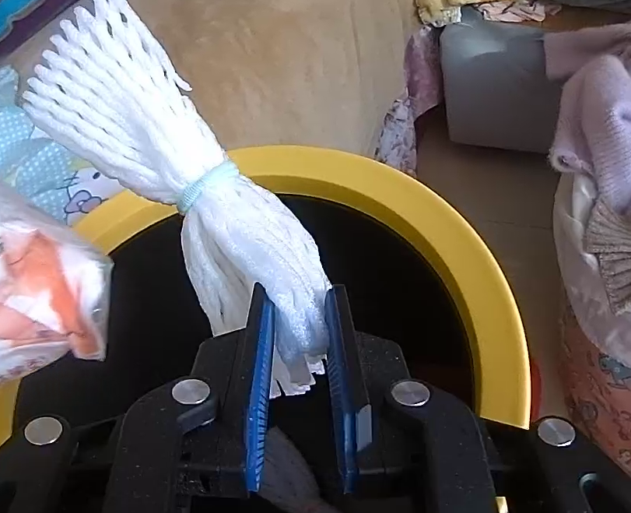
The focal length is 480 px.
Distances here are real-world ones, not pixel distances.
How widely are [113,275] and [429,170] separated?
631 mm

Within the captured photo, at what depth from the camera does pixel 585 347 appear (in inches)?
16.59

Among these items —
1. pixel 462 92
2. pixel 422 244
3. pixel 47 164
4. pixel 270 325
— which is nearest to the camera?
pixel 270 325

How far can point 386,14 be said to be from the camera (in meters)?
0.60

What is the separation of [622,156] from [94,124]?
37.2 centimetres

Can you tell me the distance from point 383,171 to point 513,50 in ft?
1.71

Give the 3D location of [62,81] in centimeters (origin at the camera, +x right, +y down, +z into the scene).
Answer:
(-8.4, -5.5, 13.3)

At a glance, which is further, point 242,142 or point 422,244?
point 242,142

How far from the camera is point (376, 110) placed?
61.3cm

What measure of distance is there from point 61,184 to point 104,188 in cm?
4.2

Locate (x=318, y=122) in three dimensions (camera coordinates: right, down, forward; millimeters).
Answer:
(4, -141, 491)

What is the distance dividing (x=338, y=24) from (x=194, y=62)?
0.19 m

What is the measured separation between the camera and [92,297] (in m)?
0.16

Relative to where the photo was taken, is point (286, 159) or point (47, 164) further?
point (47, 164)

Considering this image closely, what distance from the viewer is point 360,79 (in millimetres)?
558

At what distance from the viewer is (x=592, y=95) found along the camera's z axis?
0.36m

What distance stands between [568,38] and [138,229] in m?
0.59

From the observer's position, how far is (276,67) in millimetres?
440

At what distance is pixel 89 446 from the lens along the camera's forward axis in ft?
0.24

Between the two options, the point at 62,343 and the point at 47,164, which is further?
the point at 47,164

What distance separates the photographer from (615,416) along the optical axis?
415 mm

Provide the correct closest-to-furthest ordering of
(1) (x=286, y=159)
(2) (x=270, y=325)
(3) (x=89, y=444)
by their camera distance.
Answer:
(3) (x=89, y=444)
(2) (x=270, y=325)
(1) (x=286, y=159)

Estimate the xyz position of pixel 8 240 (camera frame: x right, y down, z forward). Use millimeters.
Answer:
(-105, -2, 139)
